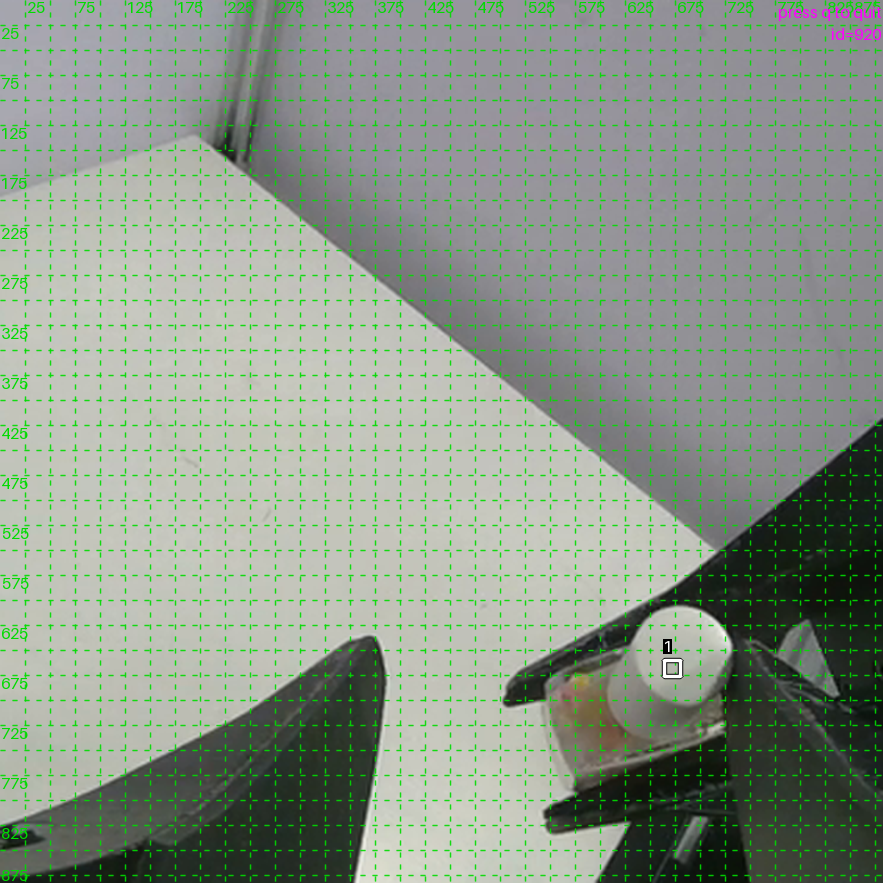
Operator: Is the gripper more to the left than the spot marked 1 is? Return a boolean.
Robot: true
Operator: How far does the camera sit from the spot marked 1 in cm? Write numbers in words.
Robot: fifteen centimetres
